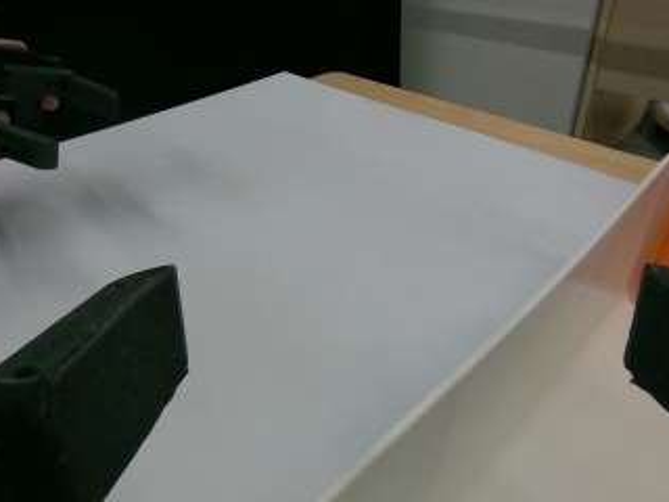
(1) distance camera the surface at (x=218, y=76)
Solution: Roughly 1.160 meters from the viewpoint.
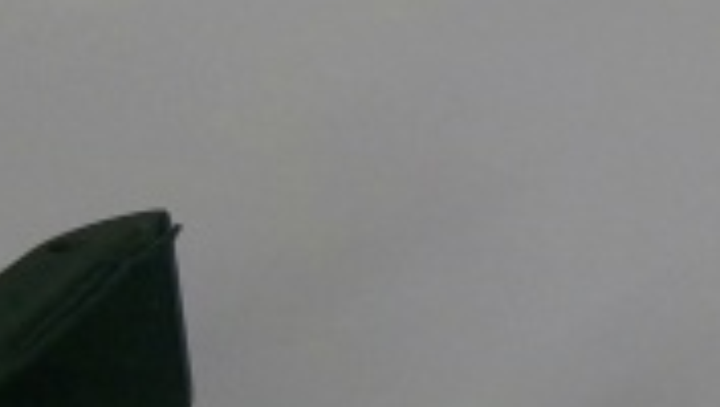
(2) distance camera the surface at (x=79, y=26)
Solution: Roughly 0.287 meters from the viewpoint.
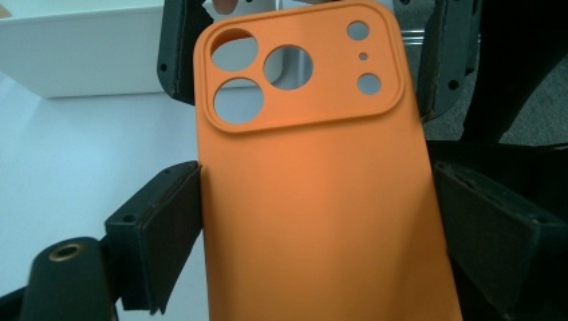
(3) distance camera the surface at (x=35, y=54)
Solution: Roughly 0.243 meters from the viewpoint.
